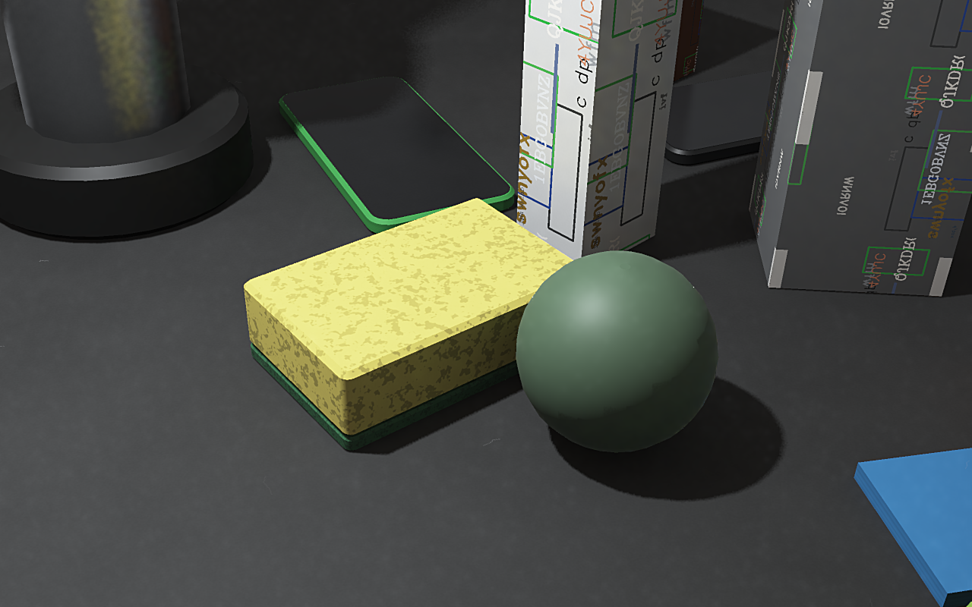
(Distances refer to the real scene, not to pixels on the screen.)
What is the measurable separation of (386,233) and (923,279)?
0.718ft

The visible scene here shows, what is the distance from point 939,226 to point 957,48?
74 mm

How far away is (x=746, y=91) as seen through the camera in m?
0.62

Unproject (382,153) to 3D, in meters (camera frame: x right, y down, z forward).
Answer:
(-0.050, -0.072, 0.555)

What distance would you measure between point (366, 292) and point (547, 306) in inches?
3.00

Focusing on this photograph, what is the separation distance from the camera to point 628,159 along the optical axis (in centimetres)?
47.2

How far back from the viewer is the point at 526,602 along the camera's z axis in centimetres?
33.9

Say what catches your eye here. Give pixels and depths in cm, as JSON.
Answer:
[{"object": "phone", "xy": [391, 152], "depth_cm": 55.6}, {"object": "ball", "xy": [616, 351], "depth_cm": 35.3}]

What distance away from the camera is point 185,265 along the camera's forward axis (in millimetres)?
485

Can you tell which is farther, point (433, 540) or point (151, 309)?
point (151, 309)

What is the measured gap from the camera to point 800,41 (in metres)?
0.44

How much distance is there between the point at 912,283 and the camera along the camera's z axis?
1.554ft

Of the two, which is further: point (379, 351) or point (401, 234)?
point (401, 234)

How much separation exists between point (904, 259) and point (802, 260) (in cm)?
4.0

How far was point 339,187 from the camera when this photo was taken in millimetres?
537

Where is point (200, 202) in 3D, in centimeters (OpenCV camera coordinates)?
(-12.5, -4.5, 51.0)

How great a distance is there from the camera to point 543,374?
1.198 ft

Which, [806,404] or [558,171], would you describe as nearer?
[806,404]
